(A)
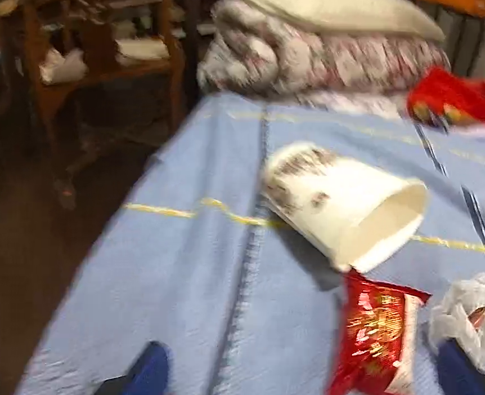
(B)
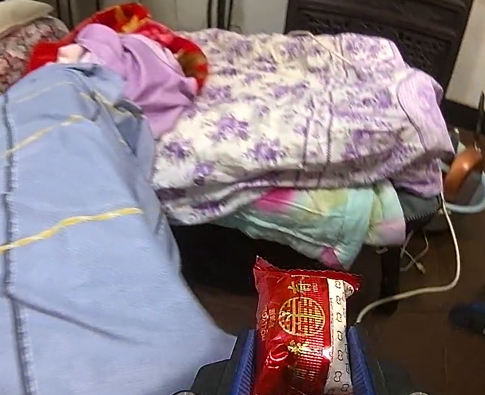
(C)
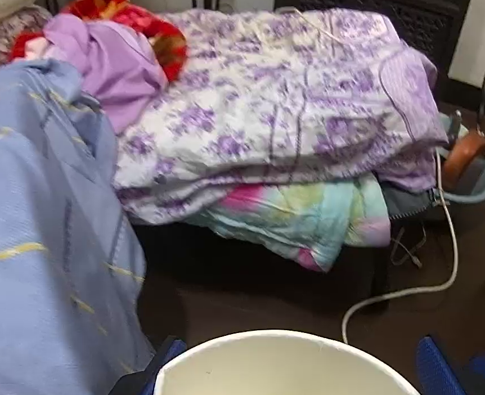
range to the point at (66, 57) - 0.506 meters
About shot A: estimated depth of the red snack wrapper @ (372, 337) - 0.126 meters
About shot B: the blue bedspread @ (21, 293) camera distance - 0.175 meters
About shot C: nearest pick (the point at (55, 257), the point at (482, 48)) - The point at (55, 257)
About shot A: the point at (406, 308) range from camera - 0.133 meters
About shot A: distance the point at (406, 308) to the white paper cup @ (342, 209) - 0.059 meters
